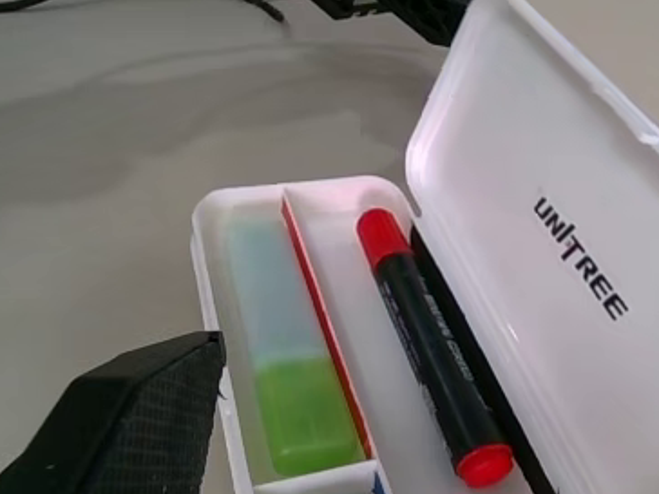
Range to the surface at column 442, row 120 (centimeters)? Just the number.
30.4
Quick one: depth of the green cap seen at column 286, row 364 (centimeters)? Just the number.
24.1
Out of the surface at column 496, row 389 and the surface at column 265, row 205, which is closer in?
surface at column 496, row 389
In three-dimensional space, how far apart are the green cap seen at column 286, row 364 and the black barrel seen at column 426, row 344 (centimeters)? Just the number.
4.8
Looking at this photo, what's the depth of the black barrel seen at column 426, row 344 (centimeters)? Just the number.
24.3
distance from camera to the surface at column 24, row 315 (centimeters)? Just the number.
27.4
